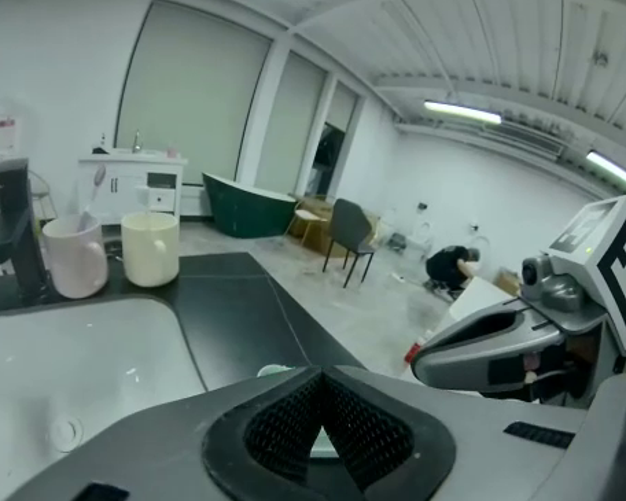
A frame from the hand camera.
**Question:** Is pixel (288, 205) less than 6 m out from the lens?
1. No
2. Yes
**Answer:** 2

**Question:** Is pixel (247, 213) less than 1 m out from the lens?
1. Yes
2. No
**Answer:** 2

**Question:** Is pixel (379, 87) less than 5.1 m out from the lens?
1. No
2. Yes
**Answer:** 2

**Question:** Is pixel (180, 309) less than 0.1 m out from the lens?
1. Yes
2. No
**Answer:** 2

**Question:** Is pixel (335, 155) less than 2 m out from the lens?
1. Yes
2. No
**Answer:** 2

